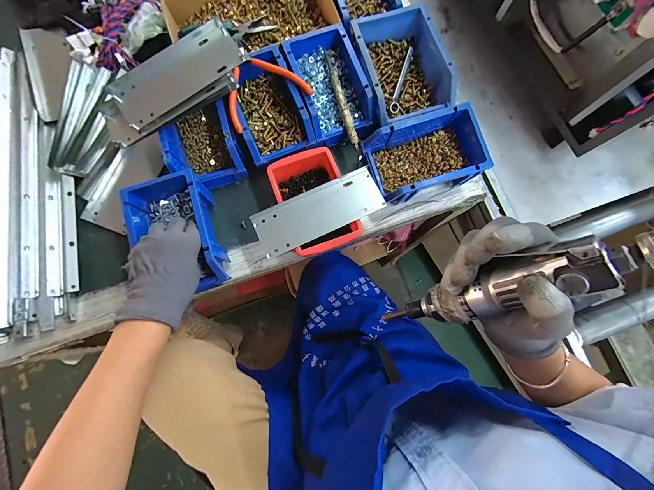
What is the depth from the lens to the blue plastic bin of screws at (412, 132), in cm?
43.7
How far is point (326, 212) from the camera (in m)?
0.40
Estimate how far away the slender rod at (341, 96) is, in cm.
45.3
